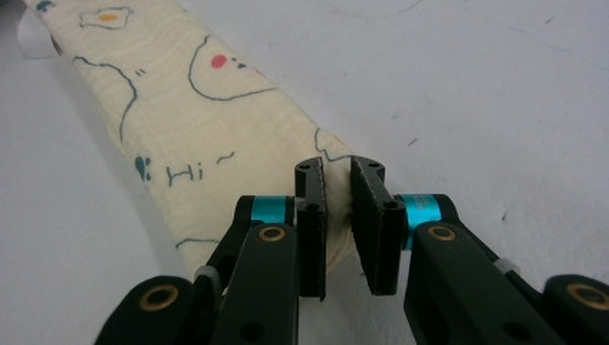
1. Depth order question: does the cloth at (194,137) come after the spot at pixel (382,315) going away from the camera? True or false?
true
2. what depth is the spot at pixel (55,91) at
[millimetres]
approx. 199 mm
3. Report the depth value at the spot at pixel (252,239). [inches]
approx. 2.6 in
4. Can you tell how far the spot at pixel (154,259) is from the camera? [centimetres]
approx. 12.8 cm
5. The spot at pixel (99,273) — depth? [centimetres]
approx. 13.1 cm
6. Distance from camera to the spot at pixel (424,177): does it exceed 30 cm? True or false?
false
